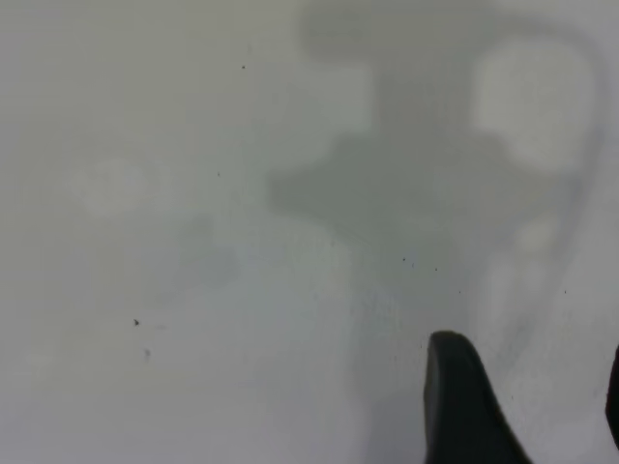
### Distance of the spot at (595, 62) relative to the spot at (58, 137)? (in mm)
288 millimeters

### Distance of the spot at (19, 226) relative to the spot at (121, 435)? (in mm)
147 millimeters

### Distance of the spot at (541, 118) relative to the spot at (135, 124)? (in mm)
216 millimeters

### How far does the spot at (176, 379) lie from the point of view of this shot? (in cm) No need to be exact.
37 centimeters

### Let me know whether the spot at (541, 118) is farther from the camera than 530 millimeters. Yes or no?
no

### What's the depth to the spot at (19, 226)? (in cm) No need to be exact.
36 centimeters

